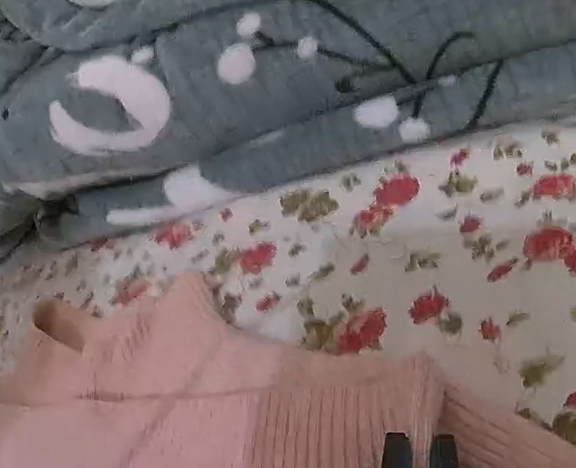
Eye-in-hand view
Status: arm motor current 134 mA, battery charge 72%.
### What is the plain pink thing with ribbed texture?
A knitted piece of fabric, probably clothing

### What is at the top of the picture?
It is a folded grey fabric, like a blanket, with white and dark patterns on it.

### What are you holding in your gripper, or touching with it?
The dark tips at the bottom edge seem to be touching the pink ribbed fabric, but it isn't clear whether they are gripping it.

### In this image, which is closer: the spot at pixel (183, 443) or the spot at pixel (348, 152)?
spot at pixel (183, 443)

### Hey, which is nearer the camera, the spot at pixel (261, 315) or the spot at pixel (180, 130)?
spot at pixel (261, 315)

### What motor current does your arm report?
134 mA

